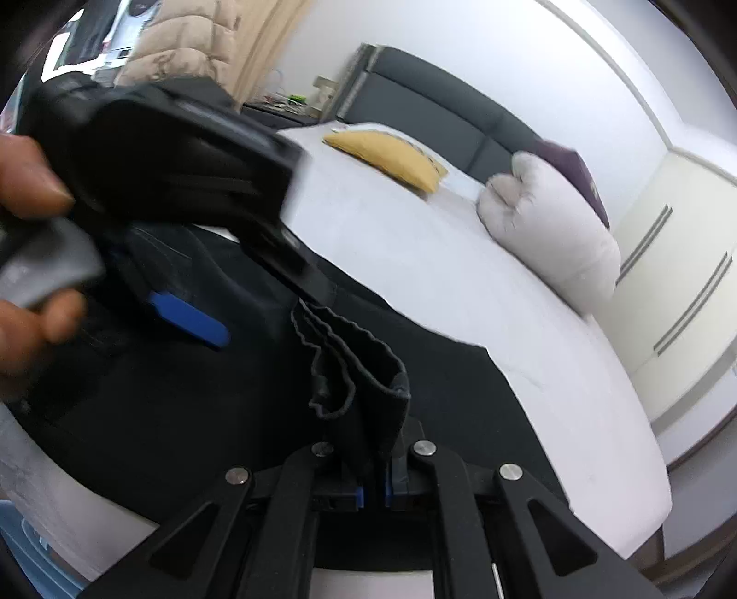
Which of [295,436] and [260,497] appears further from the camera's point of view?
[295,436]

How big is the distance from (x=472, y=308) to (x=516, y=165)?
1164 millimetres

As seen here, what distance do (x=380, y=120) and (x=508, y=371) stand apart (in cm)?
184.1

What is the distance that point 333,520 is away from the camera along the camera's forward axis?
0.431ft

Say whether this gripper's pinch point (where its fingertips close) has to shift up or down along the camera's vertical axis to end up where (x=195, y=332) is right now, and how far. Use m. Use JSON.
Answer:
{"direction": "up", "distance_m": 0.026}

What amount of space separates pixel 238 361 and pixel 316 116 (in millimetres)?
2038

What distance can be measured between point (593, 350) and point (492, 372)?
2.617ft

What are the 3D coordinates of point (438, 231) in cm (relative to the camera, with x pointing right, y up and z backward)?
(17.1, 20.3, -62.9)

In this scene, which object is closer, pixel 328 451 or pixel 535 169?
pixel 328 451

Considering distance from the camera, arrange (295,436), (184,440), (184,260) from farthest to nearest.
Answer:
(184,260) > (295,436) > (184,440)

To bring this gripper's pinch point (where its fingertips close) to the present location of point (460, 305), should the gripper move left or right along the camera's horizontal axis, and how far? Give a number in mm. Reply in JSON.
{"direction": "right", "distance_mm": 142}

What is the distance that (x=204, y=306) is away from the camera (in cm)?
19.7

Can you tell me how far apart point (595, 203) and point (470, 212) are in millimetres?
618

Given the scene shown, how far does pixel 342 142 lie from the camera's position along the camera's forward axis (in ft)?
2.787

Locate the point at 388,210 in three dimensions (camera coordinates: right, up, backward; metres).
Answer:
(0.049, 0.230, -0.570)

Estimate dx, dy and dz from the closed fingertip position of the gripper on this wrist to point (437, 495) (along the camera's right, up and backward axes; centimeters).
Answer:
(1.7, -0.8, 7.0)

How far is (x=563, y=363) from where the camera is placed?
1.635 feet

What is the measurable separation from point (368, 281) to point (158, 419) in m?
0.264

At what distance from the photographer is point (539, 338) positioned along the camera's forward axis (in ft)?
1.655

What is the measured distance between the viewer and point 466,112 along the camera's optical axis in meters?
1.471

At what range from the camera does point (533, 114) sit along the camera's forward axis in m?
1.400

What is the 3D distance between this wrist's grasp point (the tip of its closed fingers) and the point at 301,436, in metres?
0.065

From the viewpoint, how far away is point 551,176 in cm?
81.0

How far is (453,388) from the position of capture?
265mm

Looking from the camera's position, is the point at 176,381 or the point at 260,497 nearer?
the point at 260,497

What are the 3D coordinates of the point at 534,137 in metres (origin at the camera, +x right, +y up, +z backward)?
(1.249, 1.339, -1.485)

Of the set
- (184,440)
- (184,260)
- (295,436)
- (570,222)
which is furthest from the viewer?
(570,222)
